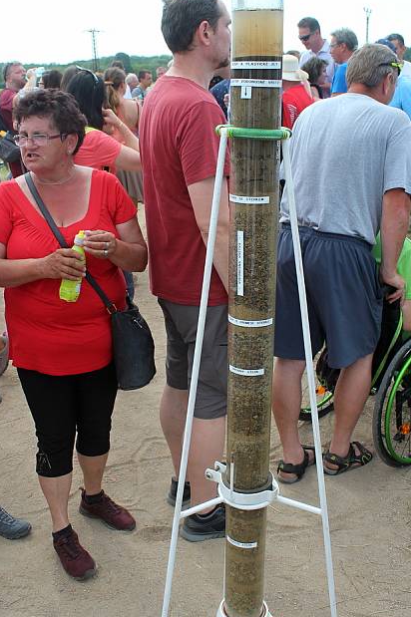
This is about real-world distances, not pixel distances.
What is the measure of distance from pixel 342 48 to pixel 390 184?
4.79m

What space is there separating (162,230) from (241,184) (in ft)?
3.56

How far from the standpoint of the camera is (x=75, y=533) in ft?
8.75

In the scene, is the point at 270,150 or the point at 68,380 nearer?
the point at 270,150

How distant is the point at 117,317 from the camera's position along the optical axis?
2.43 metres

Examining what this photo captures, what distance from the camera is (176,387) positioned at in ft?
9.32

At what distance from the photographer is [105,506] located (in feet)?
9.50

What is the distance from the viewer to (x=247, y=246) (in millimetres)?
1459

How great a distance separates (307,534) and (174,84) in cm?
196

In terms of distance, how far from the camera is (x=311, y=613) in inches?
95.2

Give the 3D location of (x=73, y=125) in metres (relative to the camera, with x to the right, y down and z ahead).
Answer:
(-0.47, -0.66, 2.29)

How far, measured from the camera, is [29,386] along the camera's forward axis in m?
2.44

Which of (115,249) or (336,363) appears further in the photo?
(336,363)

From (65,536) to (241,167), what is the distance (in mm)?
1865

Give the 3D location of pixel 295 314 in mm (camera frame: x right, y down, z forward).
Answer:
(417, 28, 2968)

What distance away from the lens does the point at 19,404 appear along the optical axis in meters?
4.01

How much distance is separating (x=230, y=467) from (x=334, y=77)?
6552mm

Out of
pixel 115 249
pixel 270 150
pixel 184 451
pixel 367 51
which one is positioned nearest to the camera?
pixel 270 150

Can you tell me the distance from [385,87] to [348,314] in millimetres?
1007

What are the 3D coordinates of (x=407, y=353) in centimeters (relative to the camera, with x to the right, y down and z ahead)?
(94, 21, 300)

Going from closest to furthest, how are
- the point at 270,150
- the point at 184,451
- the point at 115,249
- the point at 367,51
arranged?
the point at 270,150 < the point at 184,451 < the point at 115,249 < the point at 367,51

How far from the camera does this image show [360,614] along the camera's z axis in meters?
2.40

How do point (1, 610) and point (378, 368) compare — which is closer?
point (1, 610)
